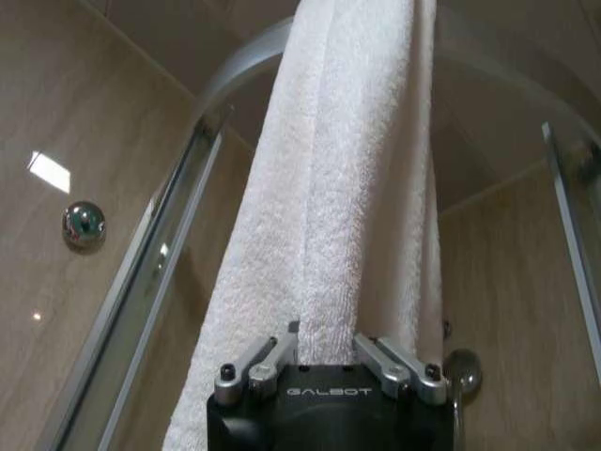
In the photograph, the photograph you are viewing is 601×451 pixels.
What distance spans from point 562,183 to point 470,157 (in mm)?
543

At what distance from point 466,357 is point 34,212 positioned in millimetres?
1153

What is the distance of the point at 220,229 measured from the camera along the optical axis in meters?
0.958

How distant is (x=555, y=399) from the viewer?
0.704 metres

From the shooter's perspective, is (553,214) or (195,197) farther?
(553,214)

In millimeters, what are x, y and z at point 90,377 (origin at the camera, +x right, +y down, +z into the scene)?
(-279, 141, 398)

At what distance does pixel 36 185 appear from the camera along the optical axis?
0.735 m

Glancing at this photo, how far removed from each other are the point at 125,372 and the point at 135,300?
80 millimetres

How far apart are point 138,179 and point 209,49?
364 millimetres

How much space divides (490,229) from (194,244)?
906 millimetres

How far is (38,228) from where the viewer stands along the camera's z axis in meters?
0.718

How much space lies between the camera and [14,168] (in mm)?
720

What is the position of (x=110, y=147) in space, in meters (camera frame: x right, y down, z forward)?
(-0.545, -0.182, 0.857)

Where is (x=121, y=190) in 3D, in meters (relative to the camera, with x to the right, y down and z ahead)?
(-0.506, -0.090, 0.846)

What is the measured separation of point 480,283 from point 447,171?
276mm

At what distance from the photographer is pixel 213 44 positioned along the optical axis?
36.24 inches

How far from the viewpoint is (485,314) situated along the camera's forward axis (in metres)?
0.879

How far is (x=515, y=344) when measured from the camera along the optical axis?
0.802 metres

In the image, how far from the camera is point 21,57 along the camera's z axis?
0.786m

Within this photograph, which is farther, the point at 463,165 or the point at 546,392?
the point at 463,165

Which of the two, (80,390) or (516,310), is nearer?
(80,390)

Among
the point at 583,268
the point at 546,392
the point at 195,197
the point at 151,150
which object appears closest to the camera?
the point at 583,268

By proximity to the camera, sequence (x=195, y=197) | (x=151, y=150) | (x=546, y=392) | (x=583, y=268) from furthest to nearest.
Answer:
1. (x=151, y=150)
2. (x=546, y=392)
3. (x=195, y=197)
4. (x=583, y=268)
